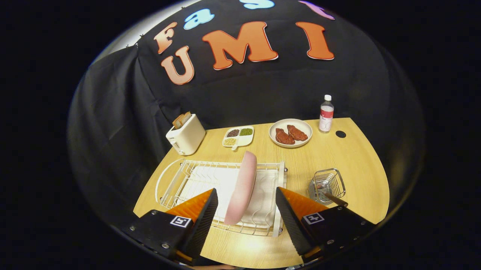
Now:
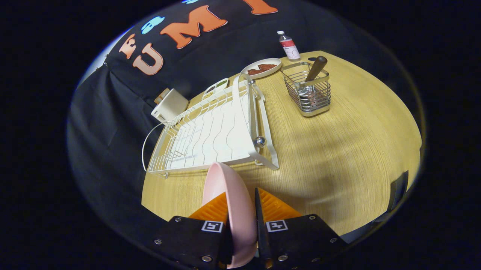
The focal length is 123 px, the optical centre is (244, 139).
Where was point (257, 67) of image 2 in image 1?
[286, 128]
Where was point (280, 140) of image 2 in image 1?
hidden
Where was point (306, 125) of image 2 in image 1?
hidden
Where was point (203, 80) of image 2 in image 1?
[227, 114]
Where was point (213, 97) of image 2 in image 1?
[241, 162]
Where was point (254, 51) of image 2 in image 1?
[288, 103]
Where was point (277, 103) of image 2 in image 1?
[294, 186]
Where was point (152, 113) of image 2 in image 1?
[168, 136]
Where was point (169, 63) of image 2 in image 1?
[198, 80]
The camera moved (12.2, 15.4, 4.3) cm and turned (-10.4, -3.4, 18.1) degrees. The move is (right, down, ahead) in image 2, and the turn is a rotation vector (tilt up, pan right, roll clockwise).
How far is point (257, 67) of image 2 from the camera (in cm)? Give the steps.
Match in image 1: (286, 128)
Lens distortion: too large to triangulate
Depth ≈ 48.4 cm
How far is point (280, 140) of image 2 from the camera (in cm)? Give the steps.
Match in image 1: hidden, so can't triangulate
Depth ≈ 24.0 cm
